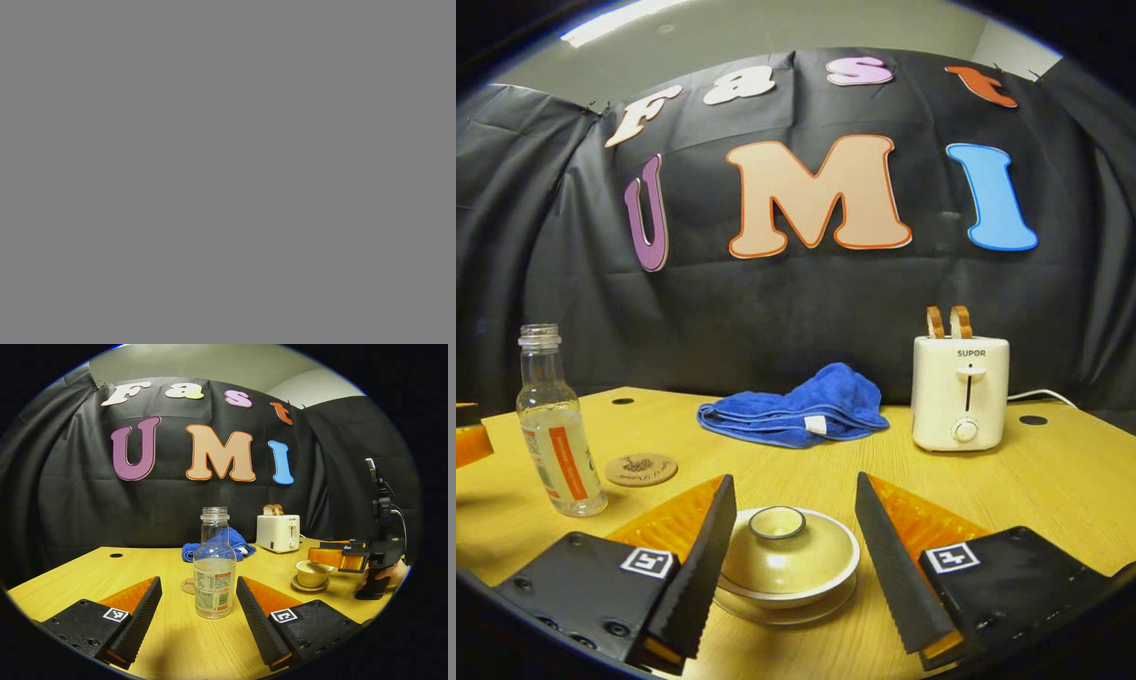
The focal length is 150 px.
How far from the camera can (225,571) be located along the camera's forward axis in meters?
0.166

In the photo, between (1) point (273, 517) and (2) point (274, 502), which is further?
(2) point (274, 502)

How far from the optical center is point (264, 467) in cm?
70.1

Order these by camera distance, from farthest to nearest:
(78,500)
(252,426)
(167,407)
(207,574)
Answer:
(252,426) → (167,407) → (78,500) → (207,574)

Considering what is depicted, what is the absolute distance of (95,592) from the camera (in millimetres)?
167

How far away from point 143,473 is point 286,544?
0.607 metres

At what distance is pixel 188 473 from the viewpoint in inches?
22.40

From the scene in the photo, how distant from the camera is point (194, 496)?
591mm

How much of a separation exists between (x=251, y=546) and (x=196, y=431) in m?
0.592

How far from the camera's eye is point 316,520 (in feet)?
2.795

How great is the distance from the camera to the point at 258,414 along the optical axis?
2.267 feet

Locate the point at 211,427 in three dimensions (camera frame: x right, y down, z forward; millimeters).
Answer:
(-40, -446, 589)

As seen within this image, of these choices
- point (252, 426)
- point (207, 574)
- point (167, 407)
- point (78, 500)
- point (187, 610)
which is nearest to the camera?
point (207, 574)

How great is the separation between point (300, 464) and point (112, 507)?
1.025 m

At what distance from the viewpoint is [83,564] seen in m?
0.265

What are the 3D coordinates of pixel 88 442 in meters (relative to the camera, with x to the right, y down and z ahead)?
(-0.597, -0.379, 0.394)

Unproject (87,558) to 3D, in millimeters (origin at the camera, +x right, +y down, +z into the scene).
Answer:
(-451, 180, 324)

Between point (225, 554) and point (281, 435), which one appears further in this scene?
point (281, 435)

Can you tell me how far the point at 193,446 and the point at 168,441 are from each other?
11.1 centimetres

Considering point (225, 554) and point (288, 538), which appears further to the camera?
point (288, 538)

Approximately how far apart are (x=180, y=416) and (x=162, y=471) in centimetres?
32.6

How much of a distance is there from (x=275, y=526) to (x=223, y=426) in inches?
21.96

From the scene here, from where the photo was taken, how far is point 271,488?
2.368 ft
